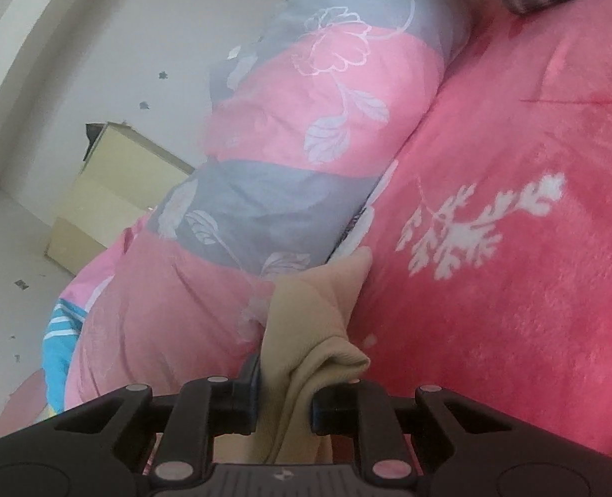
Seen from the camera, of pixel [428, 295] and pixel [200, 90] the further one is pixel [200, 90].
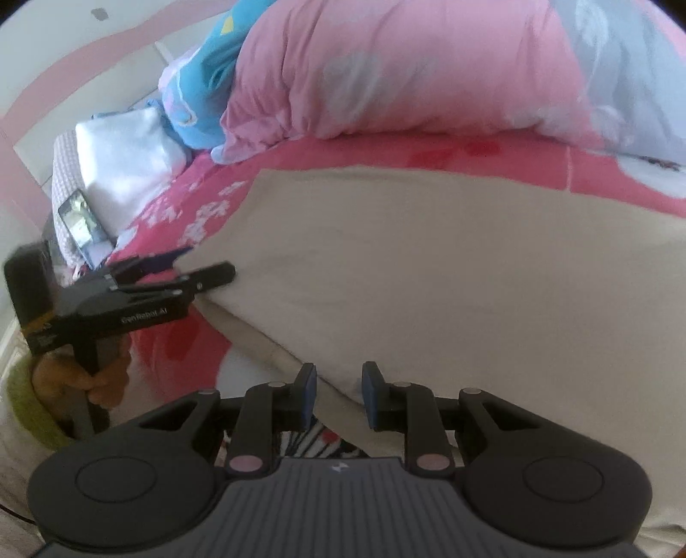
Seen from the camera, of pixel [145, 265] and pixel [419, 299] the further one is pixel [145, 265].
